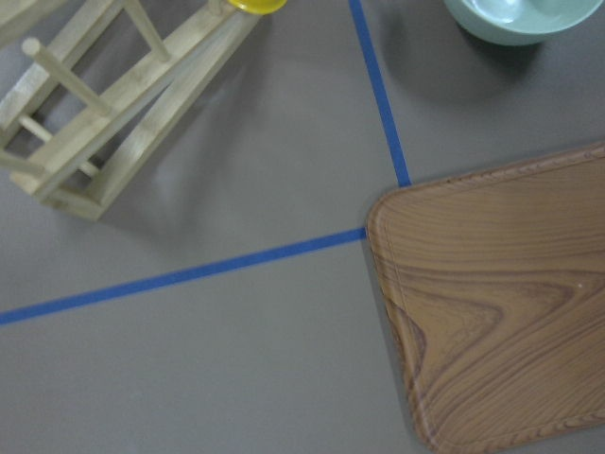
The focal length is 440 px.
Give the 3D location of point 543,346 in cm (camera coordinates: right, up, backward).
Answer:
(18.5, -9.0, -33.8)

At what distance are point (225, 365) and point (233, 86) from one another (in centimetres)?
22.9

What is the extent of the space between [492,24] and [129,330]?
14.28 inches

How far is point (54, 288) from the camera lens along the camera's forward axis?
0.352 m

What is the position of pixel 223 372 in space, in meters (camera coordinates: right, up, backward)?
(-0.063, -0.112, -0.347)

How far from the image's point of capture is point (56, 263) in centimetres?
35.4

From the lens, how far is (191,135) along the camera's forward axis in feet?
1.202

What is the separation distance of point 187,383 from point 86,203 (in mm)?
157

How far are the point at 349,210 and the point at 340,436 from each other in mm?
178

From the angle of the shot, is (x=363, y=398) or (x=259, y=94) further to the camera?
(x=259, y=94)

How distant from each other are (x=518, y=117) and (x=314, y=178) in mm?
180

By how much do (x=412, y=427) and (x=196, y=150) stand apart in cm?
28.1

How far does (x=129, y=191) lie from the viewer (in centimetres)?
36.1

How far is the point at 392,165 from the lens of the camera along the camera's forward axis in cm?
36.5

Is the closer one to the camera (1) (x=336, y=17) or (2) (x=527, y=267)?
(2) (x=527, y=267)

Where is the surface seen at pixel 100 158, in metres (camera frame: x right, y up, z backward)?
(-0.166, 0.058, -0.361)

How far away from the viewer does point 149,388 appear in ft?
1.133

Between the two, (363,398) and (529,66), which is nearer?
(363,398)

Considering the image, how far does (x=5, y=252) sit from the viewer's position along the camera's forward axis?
13.98 inches

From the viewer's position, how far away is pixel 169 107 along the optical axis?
13.90 inches

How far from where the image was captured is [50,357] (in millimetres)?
347
